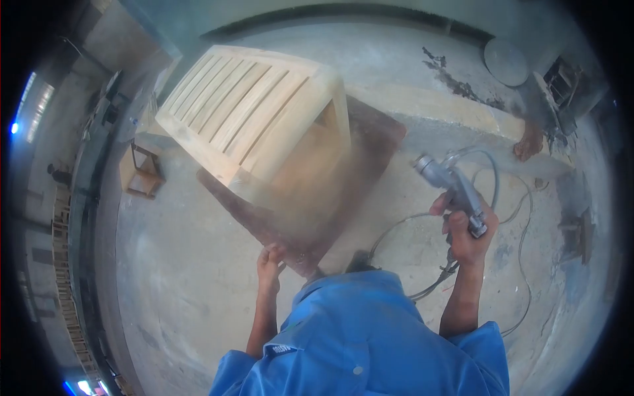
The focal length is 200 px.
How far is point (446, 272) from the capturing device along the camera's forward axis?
0.385 meters

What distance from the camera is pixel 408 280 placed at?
121.3cm

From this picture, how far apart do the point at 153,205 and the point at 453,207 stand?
2.638m

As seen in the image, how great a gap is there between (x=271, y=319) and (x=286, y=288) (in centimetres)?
106.1

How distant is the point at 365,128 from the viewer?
801mm

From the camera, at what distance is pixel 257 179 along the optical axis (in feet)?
1.078

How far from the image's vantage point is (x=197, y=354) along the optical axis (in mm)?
1350

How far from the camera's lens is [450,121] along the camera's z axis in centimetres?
93.3

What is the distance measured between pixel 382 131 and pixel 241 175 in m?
0.644

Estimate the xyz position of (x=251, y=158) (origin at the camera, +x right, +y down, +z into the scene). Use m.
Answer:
(-0.116, -0.069, 0.326)

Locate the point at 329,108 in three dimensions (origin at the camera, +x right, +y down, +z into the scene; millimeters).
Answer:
(24, -206, 427)

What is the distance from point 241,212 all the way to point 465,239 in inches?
30.95

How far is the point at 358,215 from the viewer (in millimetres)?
1373

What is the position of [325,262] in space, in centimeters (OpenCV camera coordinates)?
(3.9, 41.8, 129.7)

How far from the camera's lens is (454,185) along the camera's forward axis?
19.1 centimetres

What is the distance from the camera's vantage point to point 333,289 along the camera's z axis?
42.3 cm

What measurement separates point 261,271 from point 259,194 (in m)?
0.230
